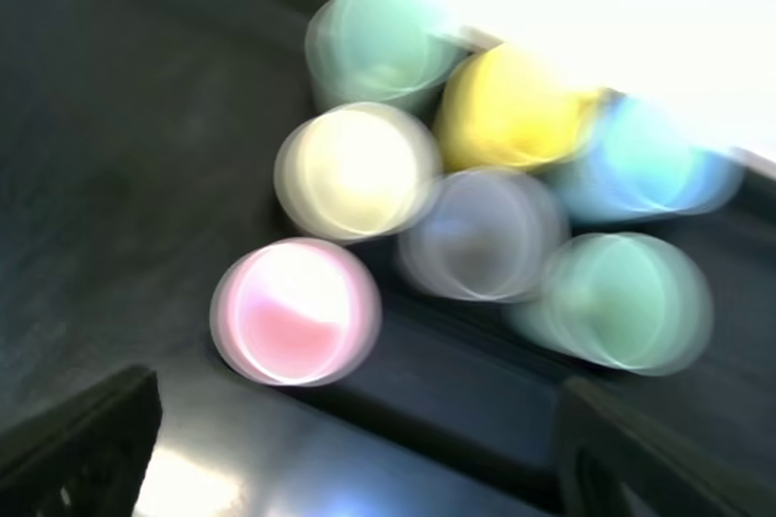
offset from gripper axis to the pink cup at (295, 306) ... left: 3 cm, then down: 6 cm
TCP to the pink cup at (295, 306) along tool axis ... 13 cm
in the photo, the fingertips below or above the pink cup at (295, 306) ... below
